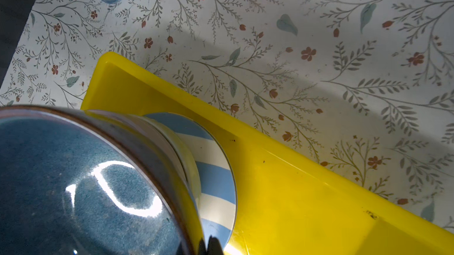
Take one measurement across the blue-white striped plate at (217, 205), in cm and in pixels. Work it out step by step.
Real size ≈ 14.8 cm
Edges: (175, 114), (231, 232)
Size in the image = √((231 − 175)² + (232 − 114)²) = 131 px
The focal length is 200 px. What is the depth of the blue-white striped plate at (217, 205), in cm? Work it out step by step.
Depth = focal length × real size ÷ size in the image = 200 × 14.8 ÷ 131 = 22.6 cm
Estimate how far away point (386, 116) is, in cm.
22.3
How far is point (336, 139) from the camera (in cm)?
23.8
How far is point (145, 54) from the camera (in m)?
0.320
